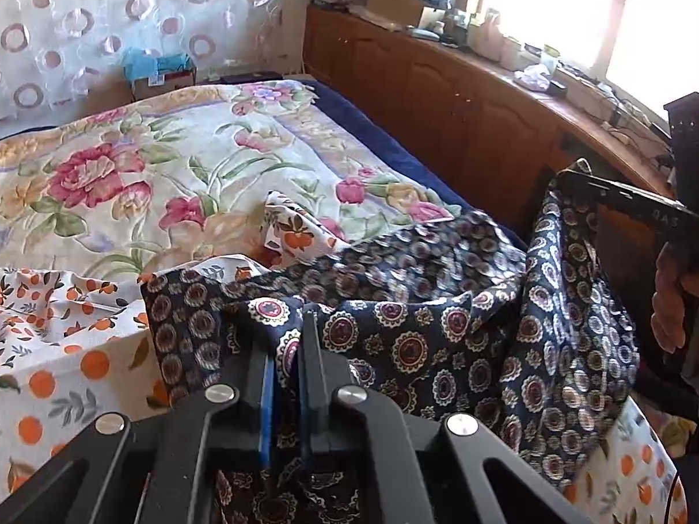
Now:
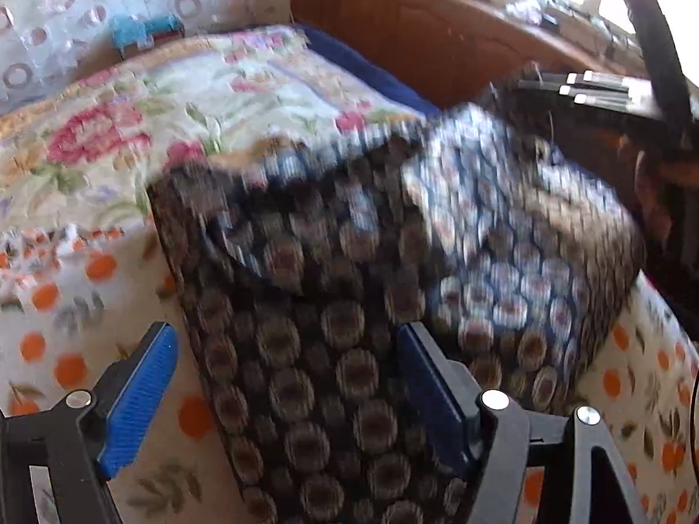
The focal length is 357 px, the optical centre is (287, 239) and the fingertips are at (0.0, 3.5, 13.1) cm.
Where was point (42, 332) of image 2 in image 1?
[40, 419]
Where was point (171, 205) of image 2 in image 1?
[166, 313]
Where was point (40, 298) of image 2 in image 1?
[37, 383]
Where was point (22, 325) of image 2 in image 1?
[20, 406]
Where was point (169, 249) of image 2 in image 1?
[162, 355]
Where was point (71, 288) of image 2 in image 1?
[66, 380]
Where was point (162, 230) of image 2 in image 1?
[155, 336]
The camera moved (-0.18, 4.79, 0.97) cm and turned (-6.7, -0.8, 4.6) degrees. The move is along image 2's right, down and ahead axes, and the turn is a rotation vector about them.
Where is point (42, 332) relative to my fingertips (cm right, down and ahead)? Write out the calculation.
In image 1: (40, 419)
Lens distortion: too large to triangulate
Depth by eye ≈ 15.8 cm
Right of the camera ≈ -13.5 cm
Down from the camera ≈ 5.1 cm
From the fingertips = (right, down, depth) - fingertips = (-13.5, 5.1, 15.8) - (0.0, 3.5, 13.1) = (-13.5, 1.6, 2.7) cm
If I closed now, would that point be between the fingertips? no
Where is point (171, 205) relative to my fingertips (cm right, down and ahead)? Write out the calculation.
In image 1: (166, 313)
Lens distortion: too large to triangulate
Depth by eye ≈ 18.1 cm
Right of the camera ≈ -6.1 cm
Down from the camera ≈ -1.8 cm
From the fingertips = (right, down, depth) - fingertips = (-6.1, -1.8, 18.1) - (0.0, 3.5, 13.1) = (-6.1, -5.3, 5.0) cm
If I closed now, would that point be between the fingertips? no
